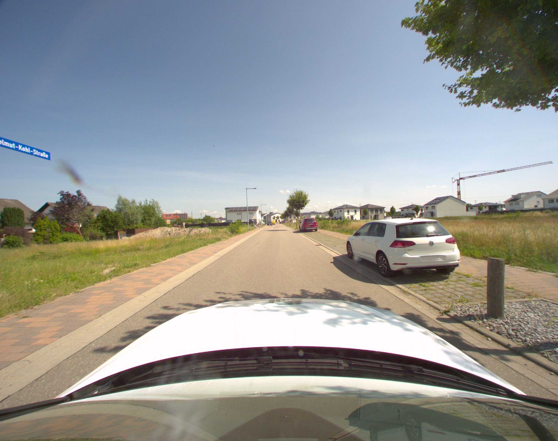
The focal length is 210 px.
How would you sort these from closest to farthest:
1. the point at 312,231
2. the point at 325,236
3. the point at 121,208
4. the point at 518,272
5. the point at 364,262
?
the point at 518,272
the point at 364,262
the point at 325,236
the point at 312,231
the point at 121,208

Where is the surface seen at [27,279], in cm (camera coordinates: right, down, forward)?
(-672, 156, 550)

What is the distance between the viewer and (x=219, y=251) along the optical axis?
10.4 m

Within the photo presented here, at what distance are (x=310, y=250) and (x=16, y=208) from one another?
57.7m

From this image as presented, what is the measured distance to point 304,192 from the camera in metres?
31.1

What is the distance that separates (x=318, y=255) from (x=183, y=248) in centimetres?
761

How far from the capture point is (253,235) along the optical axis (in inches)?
884

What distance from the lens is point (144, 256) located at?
8966mm

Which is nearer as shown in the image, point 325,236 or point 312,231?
point 325,236

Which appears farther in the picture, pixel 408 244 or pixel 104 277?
pixel 104 277

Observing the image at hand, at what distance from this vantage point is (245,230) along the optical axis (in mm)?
27609

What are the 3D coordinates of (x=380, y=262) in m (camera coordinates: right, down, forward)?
(2.63, 1.16, 5.65)

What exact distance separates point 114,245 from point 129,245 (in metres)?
1.50

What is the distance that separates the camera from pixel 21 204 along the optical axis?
150 ft

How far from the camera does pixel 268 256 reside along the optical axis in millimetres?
8895

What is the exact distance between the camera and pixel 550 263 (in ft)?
16.9

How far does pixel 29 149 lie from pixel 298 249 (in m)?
9.27

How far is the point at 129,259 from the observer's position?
8.44 metres

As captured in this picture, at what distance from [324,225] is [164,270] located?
2430 cm

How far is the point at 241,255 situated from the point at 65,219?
43.7 metres

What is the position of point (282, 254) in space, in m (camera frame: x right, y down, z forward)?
(-0.03, 1.56, 9.34)

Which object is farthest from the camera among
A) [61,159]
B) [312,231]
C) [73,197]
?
[73,197]
